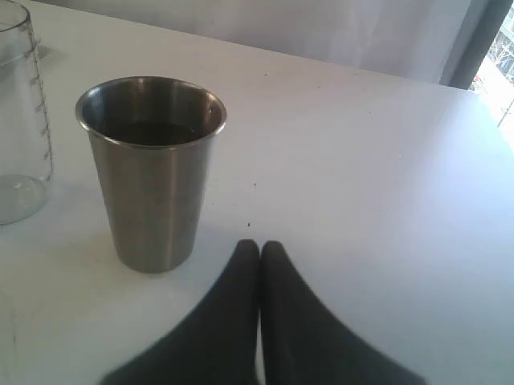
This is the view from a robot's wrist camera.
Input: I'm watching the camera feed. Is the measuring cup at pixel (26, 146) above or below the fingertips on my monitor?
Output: In the camera image, the measuring cup at pixel (26, 146) is above the fingertips.
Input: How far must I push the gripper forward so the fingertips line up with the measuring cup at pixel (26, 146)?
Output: About 0.181 m, forward only.
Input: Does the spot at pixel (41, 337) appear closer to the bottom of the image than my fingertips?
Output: Yes.
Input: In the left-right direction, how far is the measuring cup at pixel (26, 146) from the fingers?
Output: Probably 0.167 m to the left.
